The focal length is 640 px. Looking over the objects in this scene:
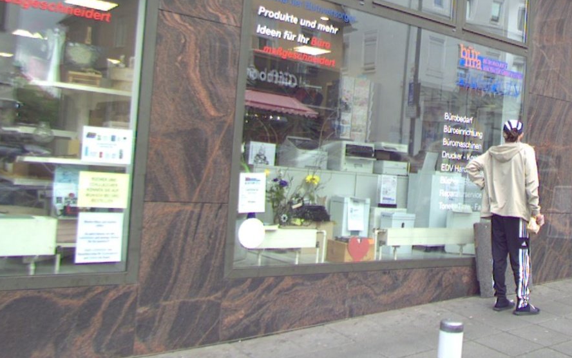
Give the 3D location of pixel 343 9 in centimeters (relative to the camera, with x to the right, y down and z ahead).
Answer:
(45, -128, 496)

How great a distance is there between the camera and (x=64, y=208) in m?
4.46

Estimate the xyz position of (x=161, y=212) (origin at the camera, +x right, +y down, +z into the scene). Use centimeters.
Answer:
(-80, 21, 436)

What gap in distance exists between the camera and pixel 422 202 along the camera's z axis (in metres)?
6.71

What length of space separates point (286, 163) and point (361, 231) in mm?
992

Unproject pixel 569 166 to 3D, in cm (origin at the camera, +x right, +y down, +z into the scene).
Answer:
(314, -13, 674)

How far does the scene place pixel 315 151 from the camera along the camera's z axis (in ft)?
20.5

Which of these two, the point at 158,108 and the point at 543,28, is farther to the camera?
the point at 543,28

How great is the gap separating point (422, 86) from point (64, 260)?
6.67 metres

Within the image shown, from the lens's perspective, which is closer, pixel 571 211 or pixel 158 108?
pixel 158 108

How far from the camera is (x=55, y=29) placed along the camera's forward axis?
186 inches

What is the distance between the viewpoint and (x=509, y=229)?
554cm

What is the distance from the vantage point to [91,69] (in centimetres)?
459

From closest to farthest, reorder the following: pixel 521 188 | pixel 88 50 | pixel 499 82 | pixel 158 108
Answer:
pixel 158 108
pixel 88 50
pixel 521 188
pixel 499 82

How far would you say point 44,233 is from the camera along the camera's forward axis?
162 inches

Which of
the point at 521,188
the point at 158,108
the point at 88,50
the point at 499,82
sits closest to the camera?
the point at 158,108

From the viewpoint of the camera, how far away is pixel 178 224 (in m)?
4.38

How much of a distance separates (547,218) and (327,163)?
2.44 m

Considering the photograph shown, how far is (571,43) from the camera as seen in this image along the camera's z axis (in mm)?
6685

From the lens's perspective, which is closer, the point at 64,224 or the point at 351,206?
the point at 64,224

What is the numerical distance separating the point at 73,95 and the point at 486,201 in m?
3.52

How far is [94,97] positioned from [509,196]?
138 inches

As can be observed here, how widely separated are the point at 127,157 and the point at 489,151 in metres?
3.20
